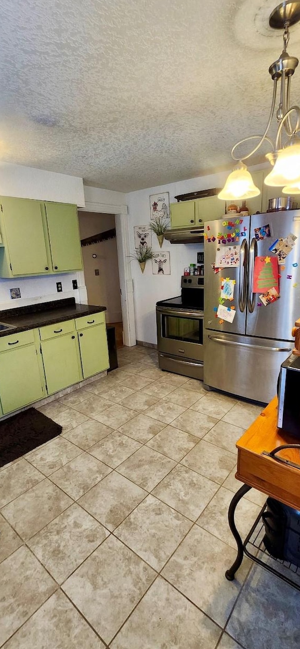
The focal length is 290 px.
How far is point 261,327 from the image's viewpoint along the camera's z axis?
261 cm

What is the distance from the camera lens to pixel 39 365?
2966mm

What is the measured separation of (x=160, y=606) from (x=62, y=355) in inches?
92.6

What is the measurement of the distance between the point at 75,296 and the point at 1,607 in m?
3.07

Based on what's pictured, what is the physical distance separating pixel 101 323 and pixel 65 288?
2.28ft

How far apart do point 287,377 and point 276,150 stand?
3.26ft

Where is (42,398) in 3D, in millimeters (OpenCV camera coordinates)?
(-1138, 782, 3032)

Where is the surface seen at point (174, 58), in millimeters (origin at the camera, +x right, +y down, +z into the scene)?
(124, -1344, 1465)

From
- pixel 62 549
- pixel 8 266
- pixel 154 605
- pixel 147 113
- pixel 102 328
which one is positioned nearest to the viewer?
pixel 154 605

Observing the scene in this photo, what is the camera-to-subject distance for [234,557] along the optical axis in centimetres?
145

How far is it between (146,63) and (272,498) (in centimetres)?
219

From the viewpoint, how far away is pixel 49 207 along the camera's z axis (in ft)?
10.4

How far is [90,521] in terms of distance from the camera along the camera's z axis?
1.71 meters

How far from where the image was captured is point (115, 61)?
147 centimetres

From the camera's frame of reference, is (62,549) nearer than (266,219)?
Yes

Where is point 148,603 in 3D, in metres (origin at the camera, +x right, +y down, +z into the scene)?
(0.00, 1.27, 1.28)

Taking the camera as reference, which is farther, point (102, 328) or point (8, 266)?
point (102, 328)

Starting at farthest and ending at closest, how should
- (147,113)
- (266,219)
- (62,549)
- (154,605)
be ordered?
1. (266,219)
2. (147,113)
3. (62,549)
4. (154,605)

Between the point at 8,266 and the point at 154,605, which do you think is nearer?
the point at 154,605

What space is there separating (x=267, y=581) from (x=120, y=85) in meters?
2.75

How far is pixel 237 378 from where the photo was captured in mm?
2893

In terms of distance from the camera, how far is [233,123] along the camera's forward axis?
2.25 m

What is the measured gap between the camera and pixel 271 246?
241cm
